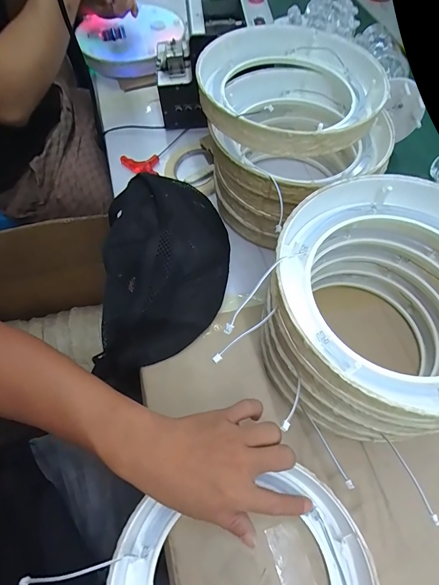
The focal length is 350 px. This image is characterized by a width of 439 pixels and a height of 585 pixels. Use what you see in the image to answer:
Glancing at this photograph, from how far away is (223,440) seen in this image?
0.30 meters

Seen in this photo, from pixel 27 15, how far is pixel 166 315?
44.9cm

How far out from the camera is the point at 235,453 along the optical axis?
0.30 metres

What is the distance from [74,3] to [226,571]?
72.2 centimetres

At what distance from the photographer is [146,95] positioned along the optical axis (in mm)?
658

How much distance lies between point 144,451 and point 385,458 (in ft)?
0.81

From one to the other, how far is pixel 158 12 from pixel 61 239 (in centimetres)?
49.3

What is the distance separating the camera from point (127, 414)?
0.30 meters

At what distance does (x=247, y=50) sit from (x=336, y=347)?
15.62 inches

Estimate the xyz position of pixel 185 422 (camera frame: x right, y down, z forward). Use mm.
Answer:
(-30, 115, 309)

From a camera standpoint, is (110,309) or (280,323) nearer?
(280,323)

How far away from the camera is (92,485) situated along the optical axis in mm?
457

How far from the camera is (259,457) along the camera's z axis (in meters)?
0.30

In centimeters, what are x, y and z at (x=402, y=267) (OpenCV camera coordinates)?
(20.4, -2.7, 39.1)

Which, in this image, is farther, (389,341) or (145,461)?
(389,341)

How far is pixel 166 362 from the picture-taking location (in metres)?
0.41

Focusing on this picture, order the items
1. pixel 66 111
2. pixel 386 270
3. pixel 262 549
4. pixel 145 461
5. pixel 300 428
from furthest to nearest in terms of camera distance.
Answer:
1. pixel 66 111
2. pixel 386 270
3. pixel 300 428
4. pixel 262 549
5. pixel 145 461

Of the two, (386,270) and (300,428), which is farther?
(386,270)

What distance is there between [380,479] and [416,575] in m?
0.08

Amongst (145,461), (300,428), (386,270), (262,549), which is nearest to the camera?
(145,461)

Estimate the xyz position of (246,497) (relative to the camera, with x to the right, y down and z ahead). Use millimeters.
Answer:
(22, 170, 290)

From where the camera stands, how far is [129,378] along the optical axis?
0.41 metres

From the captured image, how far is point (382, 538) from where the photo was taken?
32.8 centimetres
